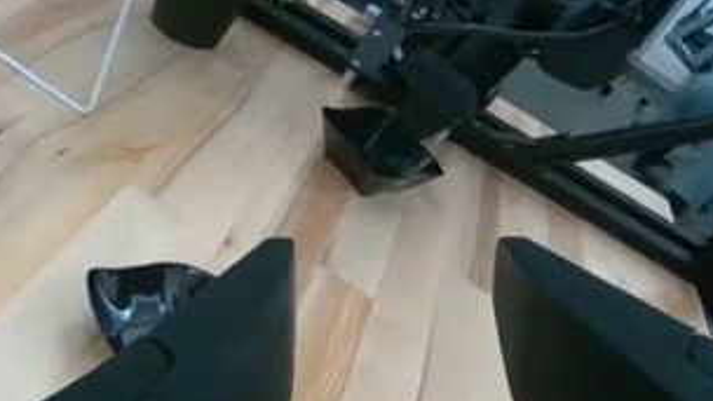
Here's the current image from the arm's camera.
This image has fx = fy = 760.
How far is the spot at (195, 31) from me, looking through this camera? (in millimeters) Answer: 639 millimeters
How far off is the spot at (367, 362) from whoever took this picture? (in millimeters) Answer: 466 millimeters
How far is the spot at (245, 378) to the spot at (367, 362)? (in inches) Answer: 15.9 inches
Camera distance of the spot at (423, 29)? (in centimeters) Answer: 58.3 centimeters
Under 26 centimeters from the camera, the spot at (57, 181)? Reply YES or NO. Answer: NO
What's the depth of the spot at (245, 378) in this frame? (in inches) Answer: 2.8 inches
